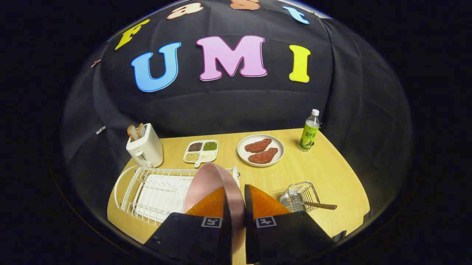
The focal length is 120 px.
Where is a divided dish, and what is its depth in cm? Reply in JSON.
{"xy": [201, 152], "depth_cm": 50.1}
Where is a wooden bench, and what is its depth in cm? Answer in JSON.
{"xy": [324, 173], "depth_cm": 36.6}
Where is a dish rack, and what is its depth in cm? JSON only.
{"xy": [155, 193], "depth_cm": 31.3}
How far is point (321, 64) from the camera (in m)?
0.510
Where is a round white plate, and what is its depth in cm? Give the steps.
Pixel: (243, 154)
Edge pixels: (237, 150), (284, 150)
Size in the image = 284 - 237 = 47 px
Physical size: about 19.6 cm
Distance from the camera = focal length * physical size / size in the image = 120 * 19.6 / 47 = 50.0 cm
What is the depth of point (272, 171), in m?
0.412
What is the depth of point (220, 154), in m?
0.504
